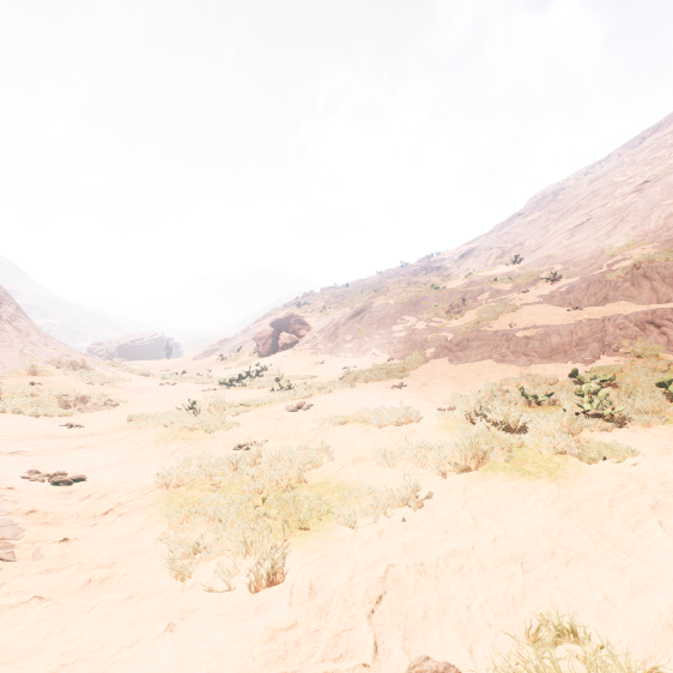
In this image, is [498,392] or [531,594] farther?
[498,392]

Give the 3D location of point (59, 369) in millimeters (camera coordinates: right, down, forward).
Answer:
(-9011, 1113, 12791)

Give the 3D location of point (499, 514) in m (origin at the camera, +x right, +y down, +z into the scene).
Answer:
(1.30, 1.41, 2.93)

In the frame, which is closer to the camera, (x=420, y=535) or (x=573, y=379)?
(x=420, y=535)

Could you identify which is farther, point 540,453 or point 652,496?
point 540,453

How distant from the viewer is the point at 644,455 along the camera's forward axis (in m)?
3.92

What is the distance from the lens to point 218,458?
4.66m

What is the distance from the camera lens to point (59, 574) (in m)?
2.34

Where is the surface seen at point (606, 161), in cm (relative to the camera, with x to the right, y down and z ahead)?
(2516, -1622, 3542)

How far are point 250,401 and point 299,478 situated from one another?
565 cm

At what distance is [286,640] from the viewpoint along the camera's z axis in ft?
6.01

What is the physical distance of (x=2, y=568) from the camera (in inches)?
90.0

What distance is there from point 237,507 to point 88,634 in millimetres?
1375

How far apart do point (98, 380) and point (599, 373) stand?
14.4 meters

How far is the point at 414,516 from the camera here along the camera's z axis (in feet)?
9.78

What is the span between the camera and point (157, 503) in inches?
144

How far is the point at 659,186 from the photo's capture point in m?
17.3

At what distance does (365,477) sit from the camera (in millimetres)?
3962

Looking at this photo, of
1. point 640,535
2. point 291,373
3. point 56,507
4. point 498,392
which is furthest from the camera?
point 291,373

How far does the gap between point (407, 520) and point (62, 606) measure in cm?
223

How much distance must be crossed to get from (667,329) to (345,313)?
1725 centimetres

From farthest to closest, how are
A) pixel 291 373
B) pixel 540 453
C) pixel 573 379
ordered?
pixel 291 373 > pixel 573 379 > pixel 540 453

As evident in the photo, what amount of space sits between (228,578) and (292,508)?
0.96 m
